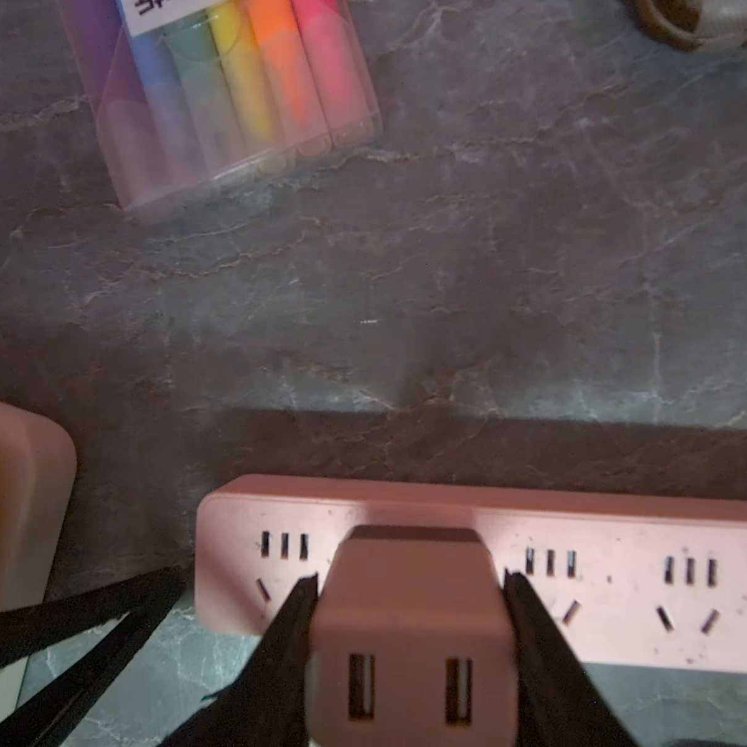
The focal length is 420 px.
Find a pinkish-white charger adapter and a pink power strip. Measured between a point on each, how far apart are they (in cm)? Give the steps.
Pinkish-white charger adapter: pixel (408, 620), depth ≈ 7.9 cm
Pink power strip: pixel (714, 582), depth ≈ 12.8 cm
Gap in the image plane ≈ 9.7 cm
Depth gap = 12.8 − 7.9 = 4.9 cm
Total distance = √(gap in the image plane² + depth gap²) = √(9.7² + 4.9²) = 10.9 cm
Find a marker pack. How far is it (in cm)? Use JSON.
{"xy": [229, 83], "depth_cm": 14.7}
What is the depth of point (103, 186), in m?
0.16
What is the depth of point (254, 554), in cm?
13.6
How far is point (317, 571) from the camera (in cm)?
13.4
